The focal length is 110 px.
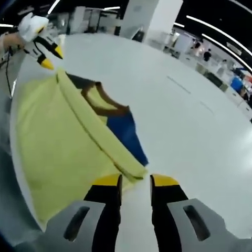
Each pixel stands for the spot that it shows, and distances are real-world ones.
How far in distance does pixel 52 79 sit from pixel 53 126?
18.7 cm

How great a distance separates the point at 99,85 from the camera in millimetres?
277

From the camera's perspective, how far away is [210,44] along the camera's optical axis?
378.4 cm

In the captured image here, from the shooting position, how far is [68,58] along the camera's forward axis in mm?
395

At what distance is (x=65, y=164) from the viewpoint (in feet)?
0.465

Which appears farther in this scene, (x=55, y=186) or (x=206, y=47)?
(x=206, y=47)

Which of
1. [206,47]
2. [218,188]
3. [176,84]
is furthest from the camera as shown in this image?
[206,47]

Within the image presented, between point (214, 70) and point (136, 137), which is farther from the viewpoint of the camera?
point (214, 70)

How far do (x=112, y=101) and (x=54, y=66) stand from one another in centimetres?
32.0

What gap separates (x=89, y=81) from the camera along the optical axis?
28.3 centimetres

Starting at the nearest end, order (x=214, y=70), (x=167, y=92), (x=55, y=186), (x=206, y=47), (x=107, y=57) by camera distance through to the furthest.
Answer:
(x=55, y=186) → (x=167, y=92) → (x=107, y=57) → (x=214, y=70) → (x=206, y=47)

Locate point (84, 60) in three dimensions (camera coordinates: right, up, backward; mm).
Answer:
(-185, 280, -395)

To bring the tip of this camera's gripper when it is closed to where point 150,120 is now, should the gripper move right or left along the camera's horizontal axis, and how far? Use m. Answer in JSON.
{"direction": "right", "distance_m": 0.028}

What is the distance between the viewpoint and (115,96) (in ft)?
0.866

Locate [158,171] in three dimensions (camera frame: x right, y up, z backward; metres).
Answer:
(0.052, -0.074, -0.163)

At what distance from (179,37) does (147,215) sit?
8.867 feet

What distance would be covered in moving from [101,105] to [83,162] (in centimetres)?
12.7

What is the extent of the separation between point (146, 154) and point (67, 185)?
133 millimetres

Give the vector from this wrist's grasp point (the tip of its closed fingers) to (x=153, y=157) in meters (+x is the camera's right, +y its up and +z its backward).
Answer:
(0.023, 0.002, -0.052)

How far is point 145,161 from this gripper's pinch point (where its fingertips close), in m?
0.044

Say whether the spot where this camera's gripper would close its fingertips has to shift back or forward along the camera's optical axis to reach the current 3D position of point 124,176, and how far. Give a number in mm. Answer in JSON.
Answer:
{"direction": "forward", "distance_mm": 21}

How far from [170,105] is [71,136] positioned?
0.256 meters

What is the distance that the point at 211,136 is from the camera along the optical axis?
24.6 cm

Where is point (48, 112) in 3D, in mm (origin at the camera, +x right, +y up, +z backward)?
(-164, 29, -191)

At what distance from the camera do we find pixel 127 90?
11.52 inches

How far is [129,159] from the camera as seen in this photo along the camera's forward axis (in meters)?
0.166

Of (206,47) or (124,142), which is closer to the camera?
(124,142)
